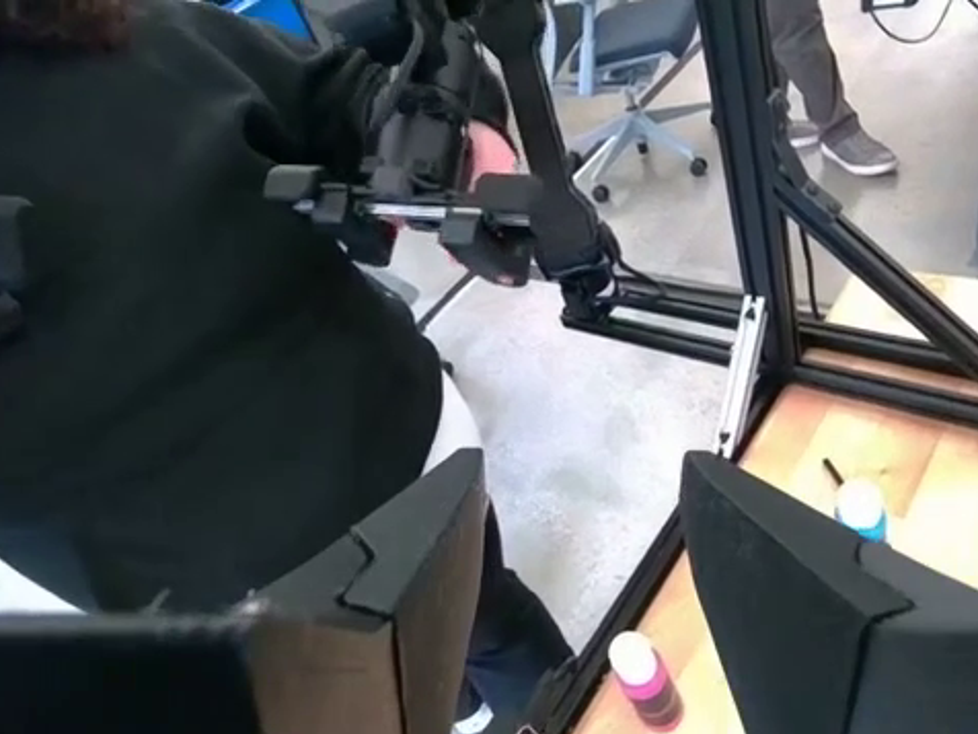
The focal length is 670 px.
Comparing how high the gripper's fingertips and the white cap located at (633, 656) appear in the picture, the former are higher.
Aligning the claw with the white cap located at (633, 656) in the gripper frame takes 5.8 cm right and 27.0 cm down.
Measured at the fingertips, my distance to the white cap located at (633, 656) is 36.5 cm.
